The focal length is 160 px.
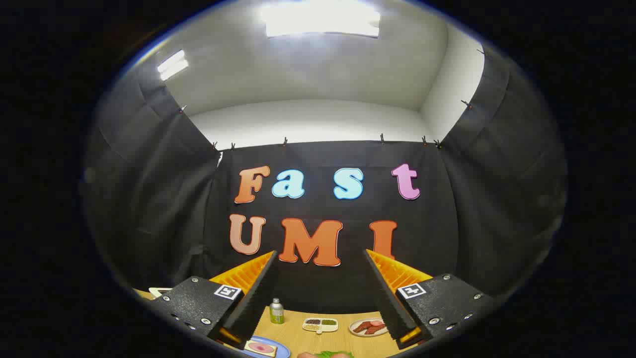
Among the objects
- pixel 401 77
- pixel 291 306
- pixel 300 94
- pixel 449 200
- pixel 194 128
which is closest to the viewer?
pixel 291 306

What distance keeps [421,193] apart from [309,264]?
848 millimetres

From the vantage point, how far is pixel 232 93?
2011 millimetres

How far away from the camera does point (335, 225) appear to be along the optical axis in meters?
0.891

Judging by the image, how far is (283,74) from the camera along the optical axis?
179.5 centimetres

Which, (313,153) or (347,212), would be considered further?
(313,153)

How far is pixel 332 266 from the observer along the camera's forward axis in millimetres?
788

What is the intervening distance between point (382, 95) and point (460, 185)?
6.893 ft

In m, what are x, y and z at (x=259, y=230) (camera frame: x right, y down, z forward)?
(-0.398, 0.331, 0.949)

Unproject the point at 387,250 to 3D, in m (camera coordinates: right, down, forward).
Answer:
(0.359, 0.406, 0.777)

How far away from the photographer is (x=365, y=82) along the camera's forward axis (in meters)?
1.896

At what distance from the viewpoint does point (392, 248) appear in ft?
2.549

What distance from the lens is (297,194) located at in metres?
1.037

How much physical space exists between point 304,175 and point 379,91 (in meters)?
2.109

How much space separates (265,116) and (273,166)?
4.870 ft

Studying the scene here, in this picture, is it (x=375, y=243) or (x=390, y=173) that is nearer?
(x=375, y=243)

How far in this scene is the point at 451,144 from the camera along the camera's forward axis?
941 millimetres
